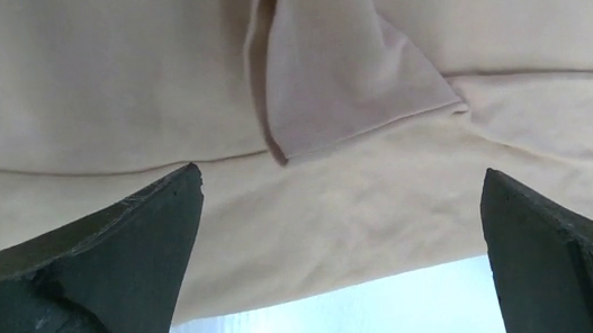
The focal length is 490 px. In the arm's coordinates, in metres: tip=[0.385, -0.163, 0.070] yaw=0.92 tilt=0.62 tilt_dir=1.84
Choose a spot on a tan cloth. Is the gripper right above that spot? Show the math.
Tan cloth: pixel (144, 9)
Going straight down, the gripper lands at: (285, 112)
Gap right in the picture ≈ -0.047 m
Gap up in the picture ≈ 0.045 m
Picture right, in the arm's axes = (cos(yaw), sin(yaw)) = (cos(0.92), sin(0.92)) = (0.606, 0.796)
Picture up, in the arm's axes = (-sin(yaw), cos(yaw)) = (-0.796, 0.606)
Move = gap right × picture right + gap up × picture up = -0.047 × (0.606, 0.796) + 0.045 × (-0.796, 0.606) = (-0.064, -0.010) m
New position = tip + move = (0.385, -0.163) + (-0.064, -0.010) = (0.321, -0.173) m
Distance to move = √((-0.064)² + (-0.010)²) = 0.065 m
Lined up (within 0.02 m)? 0.065 ≥ 0.02, so no
